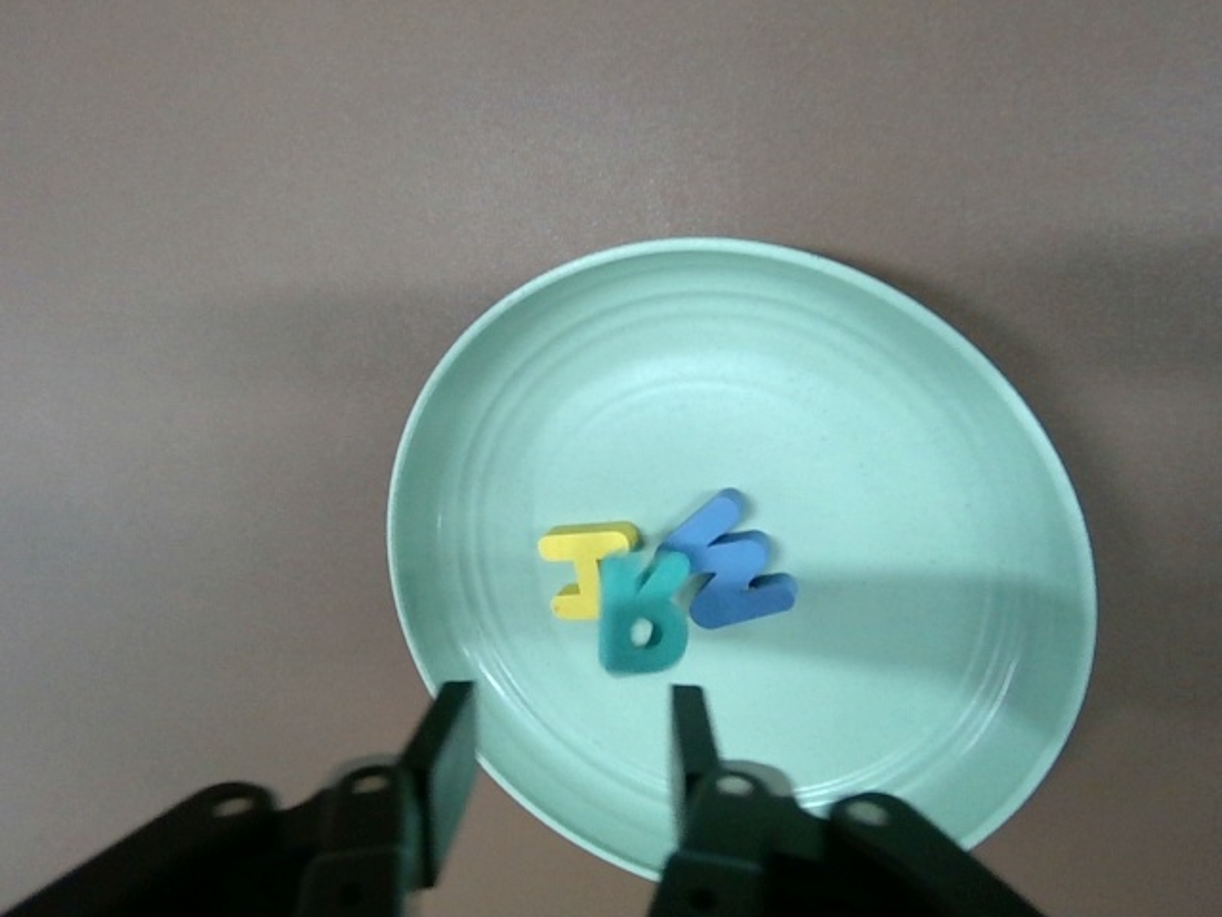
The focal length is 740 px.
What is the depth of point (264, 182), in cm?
25.1
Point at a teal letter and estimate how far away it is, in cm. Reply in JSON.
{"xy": [644, 623], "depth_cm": 23.6}
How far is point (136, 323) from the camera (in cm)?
28.8
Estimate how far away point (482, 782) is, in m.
0.291
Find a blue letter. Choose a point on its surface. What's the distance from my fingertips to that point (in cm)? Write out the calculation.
Where the fingertips would meet: at (570, 746), depth ~ 16.4 cm
Blue letter: at (728, 566), depth ~ 21.8 cm
Ahead = object depth - fingertip depth = 21.8 - 16.4 = 5.4 cm
Right of the fingertips ~ 4.3 cm
Down from the fingertips ~ -3.3 cm
Total distance = sqrt(ahead**2 + right**2 + down**2) = sqrt(5.4**2 + 4.3**2 + (-3.3)**2) = 7.7 cm
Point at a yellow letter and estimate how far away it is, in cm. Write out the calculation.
Pixel: (585, 568)
Edge pixels: (587, 526), (593, 619)
Span in pixels = sqrt((593 - 587)**2 + (619 - 526)**2) = 93 px
Physical span ~ 3.1 cm
Distance from the camera = focal length * physical span / span in pixels = 740 * 3.1 / 93 = 24.7 cm
